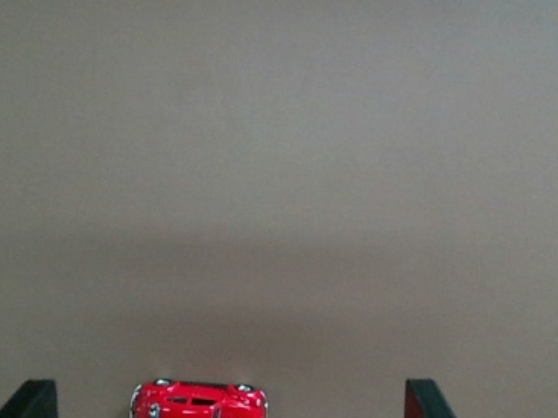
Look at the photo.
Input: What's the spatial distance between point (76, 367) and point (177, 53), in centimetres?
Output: 28.0 cm
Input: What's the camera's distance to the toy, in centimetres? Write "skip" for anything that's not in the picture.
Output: 47.3 cm
